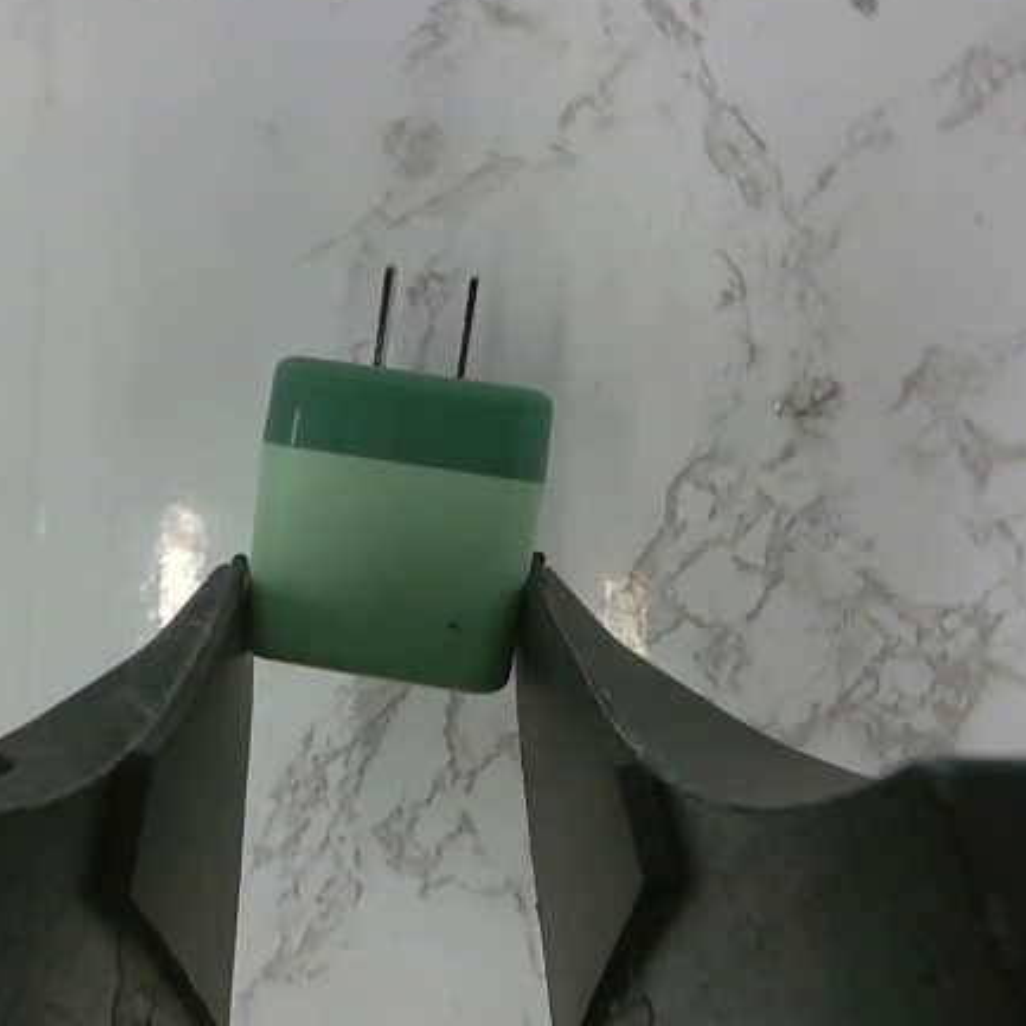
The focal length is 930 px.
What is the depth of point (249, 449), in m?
0.19
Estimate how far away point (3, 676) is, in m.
0.20
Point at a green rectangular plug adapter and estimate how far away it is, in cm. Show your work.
Location: (401, 479)
Edge pixels: (373, 673), (415, 375)
Size in pixels = √((415 − 373)² + (673 − 375)²) = 301 px
Real size ≈ 4.2 cm
Distance from the camera = focal length × real size ÷ size in pixels = 930 × 4.2 ÷ 301 = 13.0 cm
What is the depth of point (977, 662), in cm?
17.9
